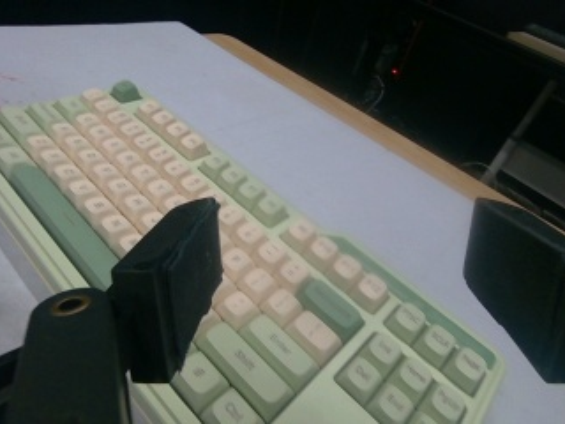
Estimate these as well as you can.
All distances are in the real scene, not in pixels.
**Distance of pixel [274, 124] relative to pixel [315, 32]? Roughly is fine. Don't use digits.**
one hundred forty-five centimetres

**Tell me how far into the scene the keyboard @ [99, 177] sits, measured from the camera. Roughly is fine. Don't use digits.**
twenty-five centimetres

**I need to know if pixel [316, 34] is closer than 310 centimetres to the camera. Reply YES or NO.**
YES

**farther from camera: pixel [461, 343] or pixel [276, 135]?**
pixel [276, 135]

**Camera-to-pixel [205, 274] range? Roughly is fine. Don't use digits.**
nine centimetres

